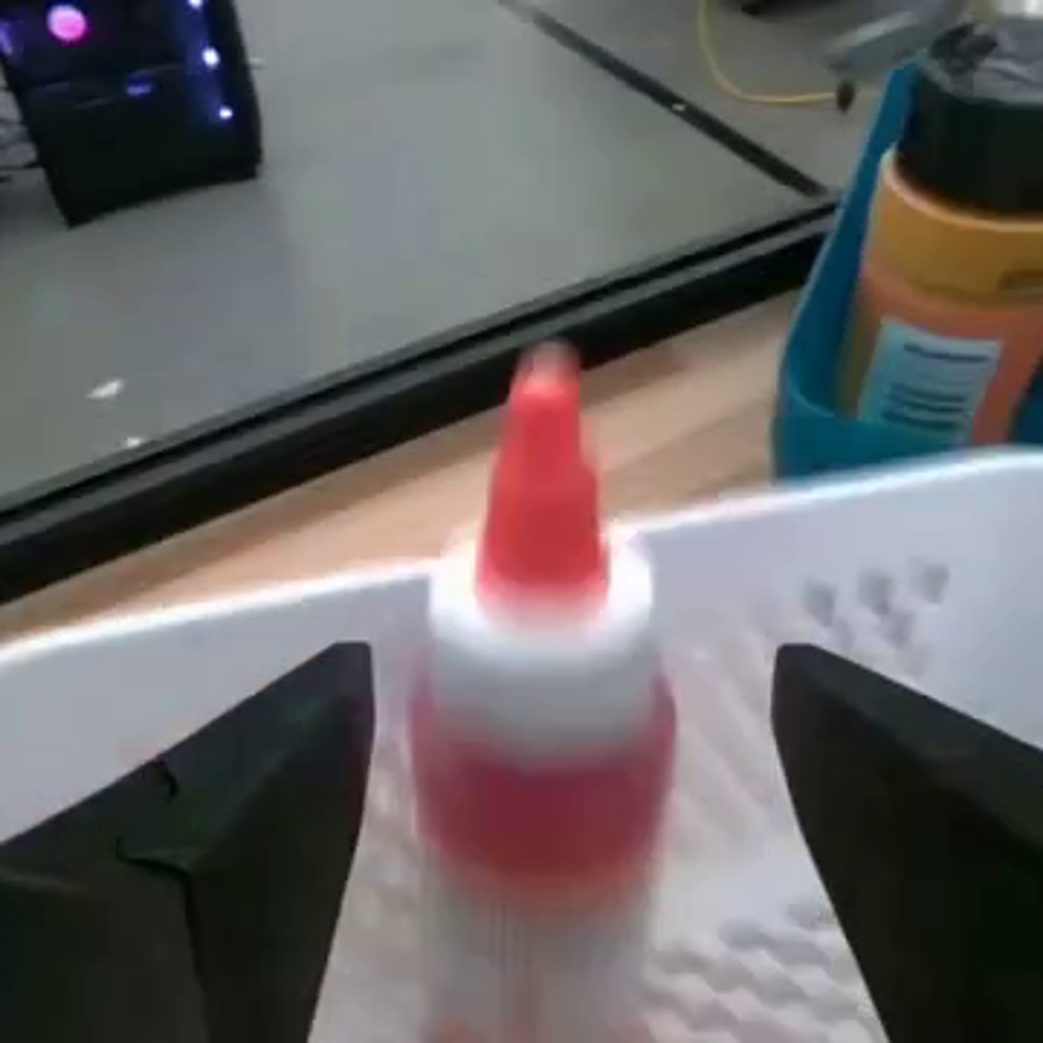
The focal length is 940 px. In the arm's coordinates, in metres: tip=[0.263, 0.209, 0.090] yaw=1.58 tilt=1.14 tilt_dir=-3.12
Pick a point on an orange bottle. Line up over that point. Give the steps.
Orange bottle: pixel (998, 169)
Going straight down, the gripper lands at: (581, 694)
Gap right in the image: about 0.090 m
Gap up in the image: about 0.117 m
Image right, in the arm's axes = (cos(yaw), sin(yaw)) = (cos(1.58), sin(1.58)) = (-0.009, 1.000)
Image up, in the arm's axes = (-sin(yaw), cos(yaw)) = (-1.000, -0.009)
Move = gap right * image right + gap up * image up = 0.090 * (-0.009, 1.000) + 0.117 * (-1.000, -0.009) = (-0.118, 0.089) m
New position = tip + move = (0.263, 0.209) + (-0.118, 0.089) = (0.145, 0.298) m
Length of the move = sqrt((-0.118)^2 + 0.089^2) = 0.148 m
Already lined up (within 0.02 m)? 0.148 >= 0.02, so no
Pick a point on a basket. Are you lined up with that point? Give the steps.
Basket: pixel (1024, 577)
Going straight down, the gripper lands at: (581, 694)
Gap right in the image: about 0.081 m
Gap up in the image: about 0.045 m
Image right, in the arm's axes = (cos(yaw), sin(yaw)) = (cos(1.58), sin(1.58)) = (-0.009, 1.000)
Image up, in the arm's axes = (-sin(yaw), cos(yaw)) = (-1.000, -0.009)
Move = gap right * image right + gap up * image up = 0.081 * (-0.009, 1.000) + 0.045 * (-1.000, -0.009) = (-0.046, 0.081) m
New position = tip + move = (0.263, 0.209) + (-0.046, 0.081) = (0.217, 0.290) m
Length of the move = sqrt((-0.046)^2 + 0.081^2) = 0.093 m
Lined up (within 0.02 m)? 0.093 >= 0.02, so no
